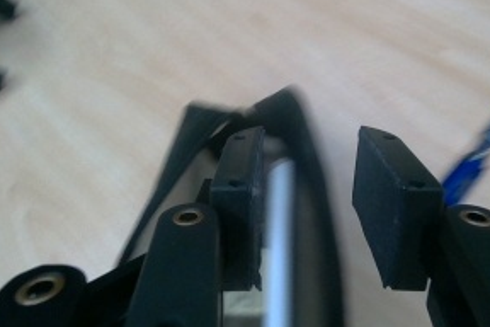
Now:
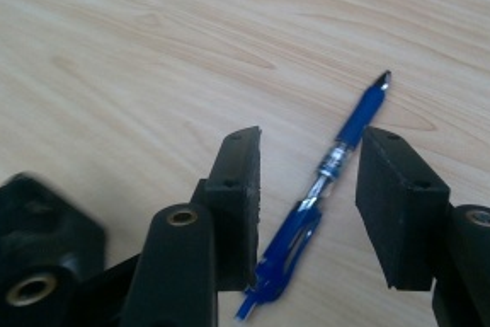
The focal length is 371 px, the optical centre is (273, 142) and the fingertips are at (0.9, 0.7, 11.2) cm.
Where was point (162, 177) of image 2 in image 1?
[346, 121]
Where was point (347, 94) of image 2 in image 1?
out of view
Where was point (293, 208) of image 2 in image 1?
[463, 159]
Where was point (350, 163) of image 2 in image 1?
out of view
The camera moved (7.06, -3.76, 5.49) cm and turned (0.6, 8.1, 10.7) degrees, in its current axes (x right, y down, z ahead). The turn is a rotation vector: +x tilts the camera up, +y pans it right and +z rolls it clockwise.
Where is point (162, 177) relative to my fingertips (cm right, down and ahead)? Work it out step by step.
In image 1: (346, 121)
Lens distortion: small
With the camera's turn undone = (346, 121) rotated by (-0.6, -8.1, -10.7) degrees = (288, 117)
Parallax in x = 288 − 162 = 126 px
Pixels from centre = 288 − 273 = 15 px
Depth = (focal length × move right − pixels from centre × move ahead) / parallax = (371 × 7.06 − 15 × 5.49) / 126 = (2619.26 − 82.35) / 126 = 2536.91 / 126 = 20.1 cm
Right of the camera = (x − centre x) × depth / focal length = (162 − 273) × 20.1 / 371 = -6.0 cm
Down from the camera = (y − centre y) × depth / focal length = (177 − 142) × 20.1 / 371 = 1.9 cm
From the fingertips = (right, down, depth) − fingertips = (-6.0, 1.9, 20.1) − (0.9, 0.7, 11.2) = (-6.9, 1.2, 8.9) cm
Would closing now pinch that exact spot? no
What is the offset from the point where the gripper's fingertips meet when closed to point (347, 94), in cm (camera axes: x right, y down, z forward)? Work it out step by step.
In image 1: out of view, so can't triangulate
Depth ≈ 21.0 cm
Right of the camera = (x − centre x) × depth / focal length = (347 − 273) × 21.0 / 371 = 4.2 cm
Down from the camera = (y − centre y) × depth / focal length = (94 − 142) × 21.0 / 371 = -2.7 cm
From the fingertips = (right, down, depth) − fingertips = (4.2, -2.7, 21.0) − (0.9, 0.7, 11.2) = (3.3, -3.4, 9.8) cm
Would closing now pinch that exact spot? no
